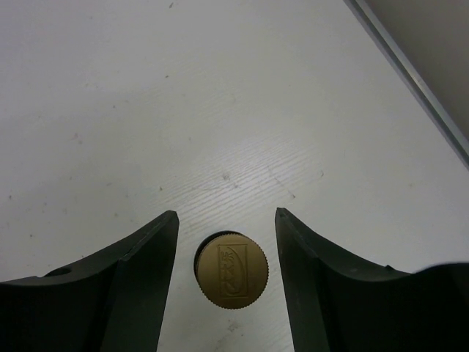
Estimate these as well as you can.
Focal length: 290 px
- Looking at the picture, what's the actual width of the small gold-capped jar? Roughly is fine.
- 3 cm.
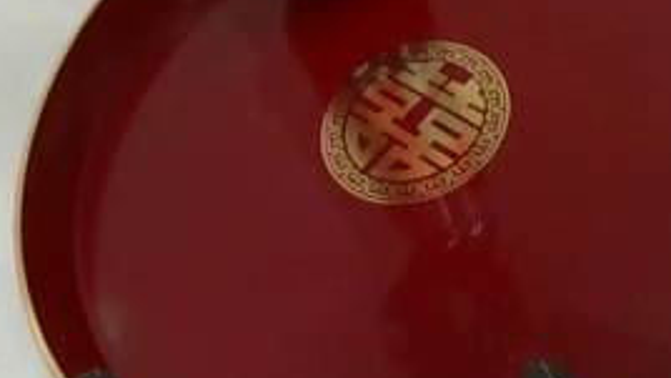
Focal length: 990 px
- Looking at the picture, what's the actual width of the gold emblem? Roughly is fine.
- 7 cm.
